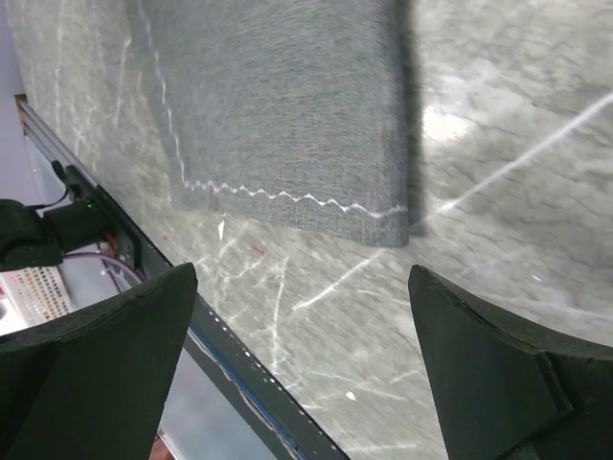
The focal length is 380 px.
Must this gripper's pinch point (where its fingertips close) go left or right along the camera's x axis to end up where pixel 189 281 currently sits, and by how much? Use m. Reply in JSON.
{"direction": "left", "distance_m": 0.042}

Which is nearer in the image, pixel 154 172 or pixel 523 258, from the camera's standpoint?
pixel 523 258

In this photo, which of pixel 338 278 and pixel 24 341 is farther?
pixel 338 278

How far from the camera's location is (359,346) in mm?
270

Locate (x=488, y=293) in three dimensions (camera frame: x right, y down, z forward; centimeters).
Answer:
(8.9, 3.3, 19.0)

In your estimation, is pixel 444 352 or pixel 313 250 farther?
pixel 313 250

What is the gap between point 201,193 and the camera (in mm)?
334

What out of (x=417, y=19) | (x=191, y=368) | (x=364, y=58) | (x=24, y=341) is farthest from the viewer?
(x=191, y=368)

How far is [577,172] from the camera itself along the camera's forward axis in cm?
14.8

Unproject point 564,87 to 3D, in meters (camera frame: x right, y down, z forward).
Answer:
(0.095, -0.053, 0.141)

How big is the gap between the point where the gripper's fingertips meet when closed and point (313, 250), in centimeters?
11.7

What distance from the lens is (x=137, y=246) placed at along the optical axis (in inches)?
19.13

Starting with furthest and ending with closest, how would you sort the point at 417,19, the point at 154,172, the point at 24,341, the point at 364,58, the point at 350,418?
1. the point at 154,172
2. the point at 350,418
3. the point at 364,58
4. the point at 417,19
5. the point at 24,341

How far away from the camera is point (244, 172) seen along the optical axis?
284mm

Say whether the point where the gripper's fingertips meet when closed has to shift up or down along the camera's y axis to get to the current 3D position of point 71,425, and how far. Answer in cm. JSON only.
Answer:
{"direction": "down", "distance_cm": 2.1}

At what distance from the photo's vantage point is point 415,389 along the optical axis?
0.814ft

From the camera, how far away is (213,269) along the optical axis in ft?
1.24

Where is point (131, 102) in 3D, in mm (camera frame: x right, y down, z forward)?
(-181, -125, 371)

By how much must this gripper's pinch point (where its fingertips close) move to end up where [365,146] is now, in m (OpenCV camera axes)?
(0.033, -0.063, 0.056)

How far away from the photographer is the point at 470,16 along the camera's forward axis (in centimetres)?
15.3

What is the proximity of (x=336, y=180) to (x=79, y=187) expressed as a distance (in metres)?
0.47

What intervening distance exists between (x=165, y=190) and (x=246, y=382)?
0.23 metres

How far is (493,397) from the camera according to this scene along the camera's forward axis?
0.08m

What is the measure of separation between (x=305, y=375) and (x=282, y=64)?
252 mm

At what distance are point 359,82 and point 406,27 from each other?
0.04 meters
